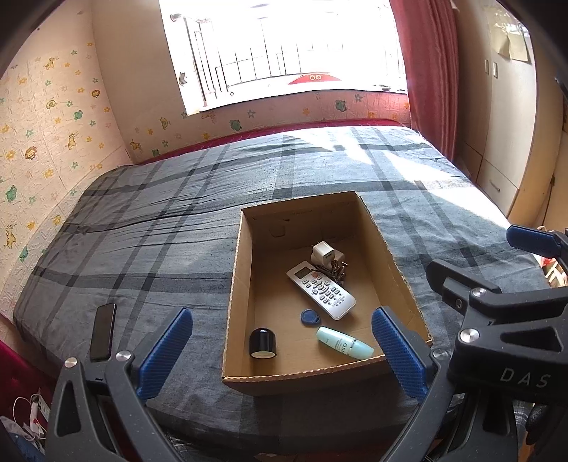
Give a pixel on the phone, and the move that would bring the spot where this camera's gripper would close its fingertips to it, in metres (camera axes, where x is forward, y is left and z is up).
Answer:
[102, 331], offset (0.221, 0.410, -0.162)

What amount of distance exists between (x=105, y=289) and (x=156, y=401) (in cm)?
36.6

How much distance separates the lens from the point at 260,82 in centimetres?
151.1

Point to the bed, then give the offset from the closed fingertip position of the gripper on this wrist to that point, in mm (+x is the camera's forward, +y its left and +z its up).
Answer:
(149, 227), offset (500, 429, 95)

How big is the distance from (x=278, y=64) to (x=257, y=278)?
188.3 centimetres

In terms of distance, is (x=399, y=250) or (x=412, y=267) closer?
(x=412, y=267)

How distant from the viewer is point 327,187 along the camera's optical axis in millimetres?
599

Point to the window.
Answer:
(284, 47)

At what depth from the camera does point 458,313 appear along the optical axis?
10.50 inches

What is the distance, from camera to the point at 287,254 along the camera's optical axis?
445 mm

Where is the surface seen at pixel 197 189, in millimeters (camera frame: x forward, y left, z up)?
(745, 301, 205)

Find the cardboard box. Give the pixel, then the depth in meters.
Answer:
(241, 283), 0.292 meters

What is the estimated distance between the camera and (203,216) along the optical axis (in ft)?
2.024

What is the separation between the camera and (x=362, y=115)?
117.5 centimetres

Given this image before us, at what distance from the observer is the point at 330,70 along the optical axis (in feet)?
4.584

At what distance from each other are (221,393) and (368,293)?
287 millimetres

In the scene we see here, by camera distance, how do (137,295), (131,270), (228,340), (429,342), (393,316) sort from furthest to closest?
(131,270), (137,295), (228,340), (429,342), (393,316)

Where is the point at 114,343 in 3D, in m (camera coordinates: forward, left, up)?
(0.335, 0.355, -0.208)

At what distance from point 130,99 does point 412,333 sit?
75.55 inches

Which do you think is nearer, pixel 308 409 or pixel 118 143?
pixel 308 409

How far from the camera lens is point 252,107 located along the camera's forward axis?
3.931 feet
